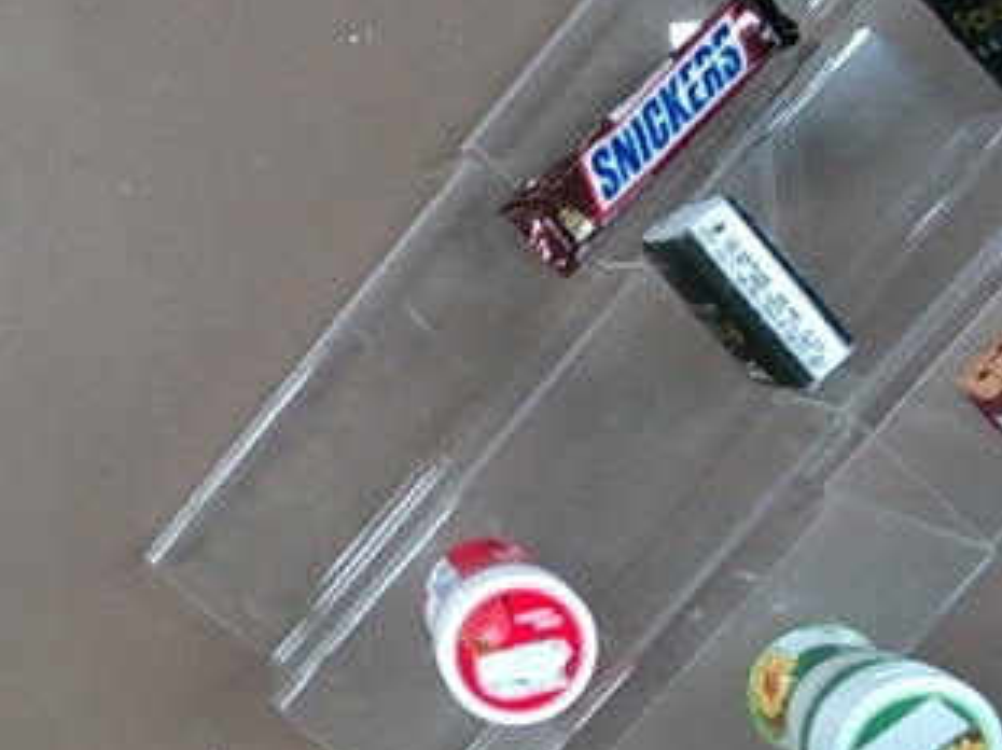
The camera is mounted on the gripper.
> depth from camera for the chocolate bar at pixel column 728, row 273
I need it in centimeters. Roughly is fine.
42 cm
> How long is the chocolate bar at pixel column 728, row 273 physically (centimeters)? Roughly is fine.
8 cm
